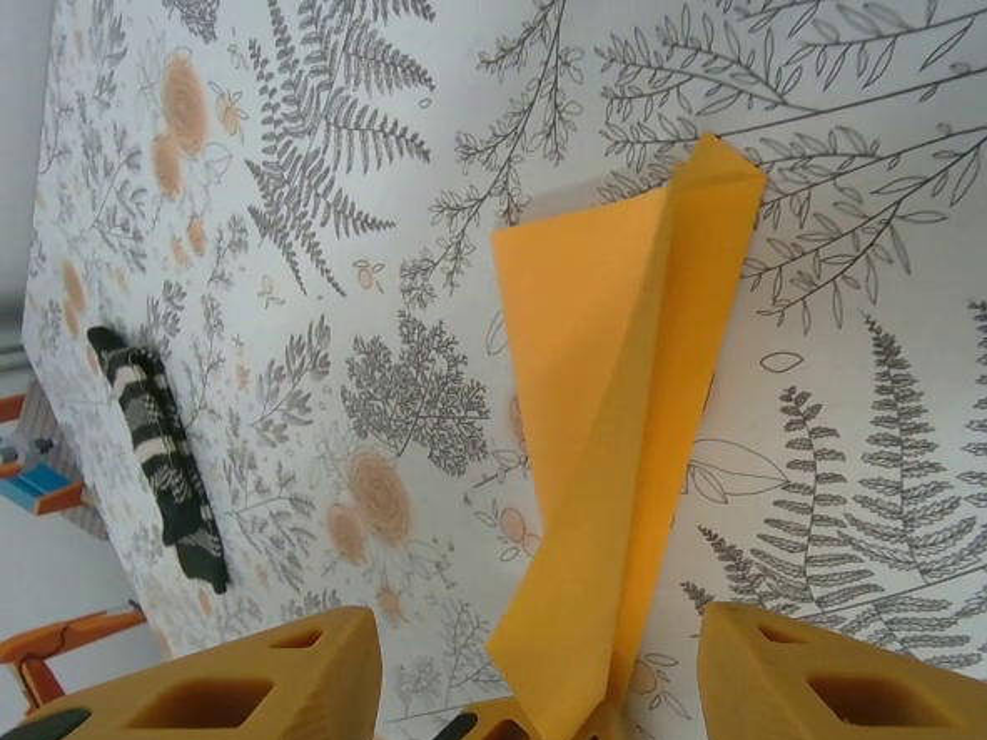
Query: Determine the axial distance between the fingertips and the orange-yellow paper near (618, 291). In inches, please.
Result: 3.3 inches
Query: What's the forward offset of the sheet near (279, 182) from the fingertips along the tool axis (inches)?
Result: 7.8 inches
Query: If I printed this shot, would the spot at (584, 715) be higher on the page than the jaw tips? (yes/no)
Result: no
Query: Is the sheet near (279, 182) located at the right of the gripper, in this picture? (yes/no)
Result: no
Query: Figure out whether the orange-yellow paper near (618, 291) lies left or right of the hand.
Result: right
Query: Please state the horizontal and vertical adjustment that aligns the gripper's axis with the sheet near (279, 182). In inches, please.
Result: left by 4.0 inches and up by 1.4 inches
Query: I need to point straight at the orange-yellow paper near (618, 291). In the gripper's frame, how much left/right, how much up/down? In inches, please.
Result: right by 0.8 inches and up by 1.0 inches
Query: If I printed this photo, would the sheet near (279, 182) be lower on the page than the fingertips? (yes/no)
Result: no
